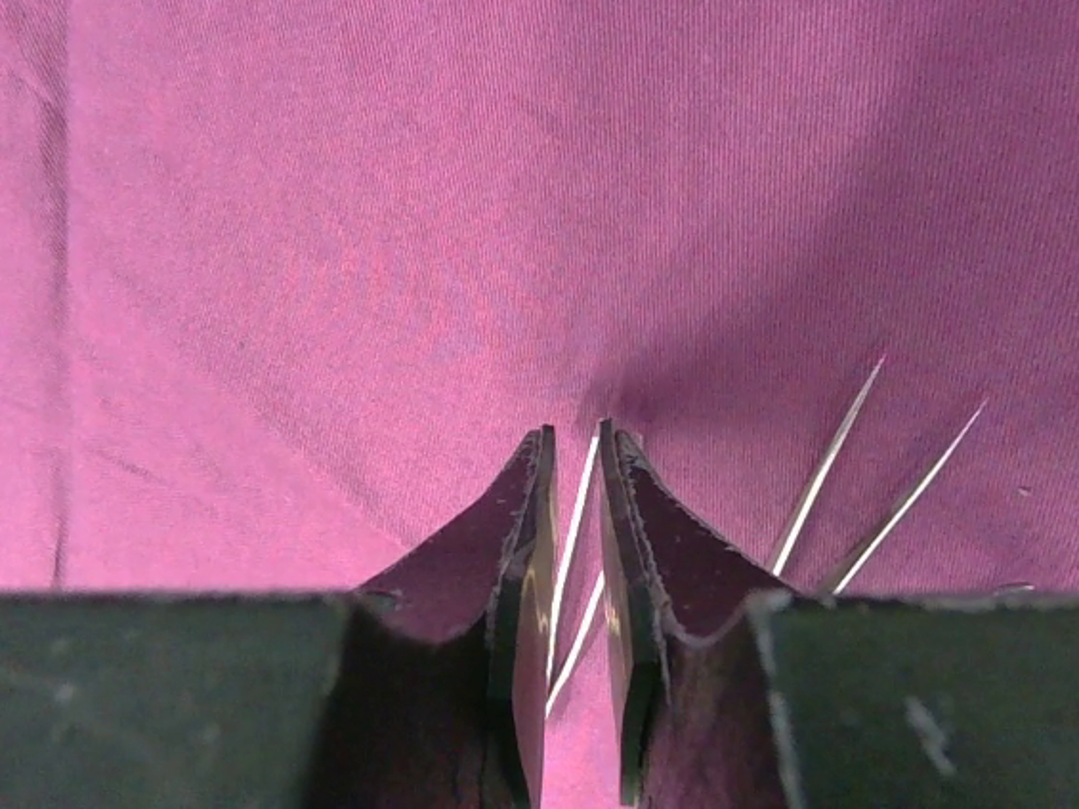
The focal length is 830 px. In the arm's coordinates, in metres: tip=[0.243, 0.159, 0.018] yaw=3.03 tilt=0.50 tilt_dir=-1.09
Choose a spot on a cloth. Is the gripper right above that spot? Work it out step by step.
Cloth: at (300, 187)
Spot straight below the gripper: (591, 421)
Offset right in the picture ≈ -0.055 m
Offset up in the picture ≈ 0.041 m
Picture right, in the arm's axes = (cos(yaw), sin(yaw)) = (cos(3.03), sin(3.03)) = (-0.994, 0.111)
Picture up, in the arm's axes = (-sin(yaw), cos(yaw)) = (-0.111, -0.994)
Move = offset right · picture right + offset up · picture up = -0.055 · (-0.994, 0.111) + 0.041 · (-0.111, -0.994) = (0.050, -0.047) m
Target = tip + move = (0.243, 0.159) + (0.050, -0.047) = (0.293, 0.112) m
Length of the move = √(0.050² + (-0.047)²) = 0.069 m
Lined up (within 0.02 m)? 0.069 ≥ 0.02, so no
